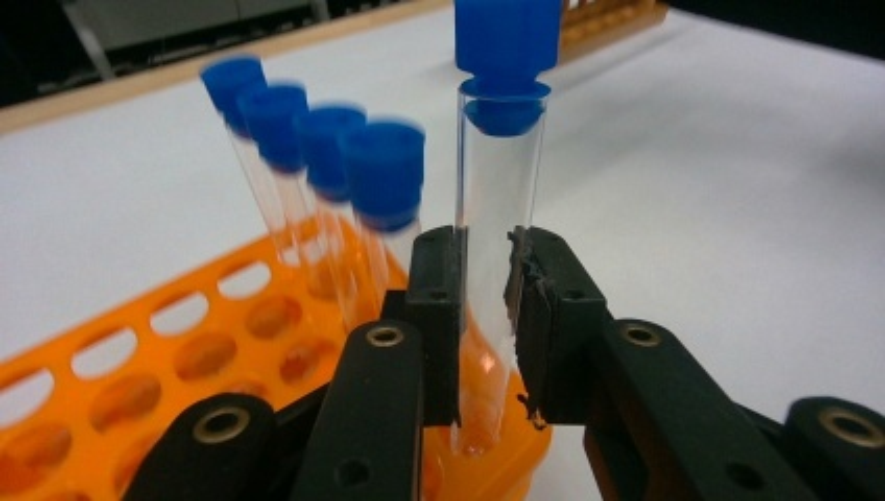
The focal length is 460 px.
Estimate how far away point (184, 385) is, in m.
0.130
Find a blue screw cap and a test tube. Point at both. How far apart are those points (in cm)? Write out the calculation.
Blue screw cap: pixel (332, 120), depth ≈ 10.0 cm
Test tube: pixel (232, 76), depth ≈ 12.0 cm
Difference in the image plane ≈ 3.6 cm
Depth difference = 12.0 − 10.0 = 2.0 cm
Straight-line distance = √(difference in the image plane² + depth difference²) = √(3.6² + 2.0²) = 4.1 cm
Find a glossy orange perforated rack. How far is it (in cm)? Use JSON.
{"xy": [232, 330], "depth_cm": 14.3}
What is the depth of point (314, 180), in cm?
10.3
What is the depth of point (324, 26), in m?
0.526
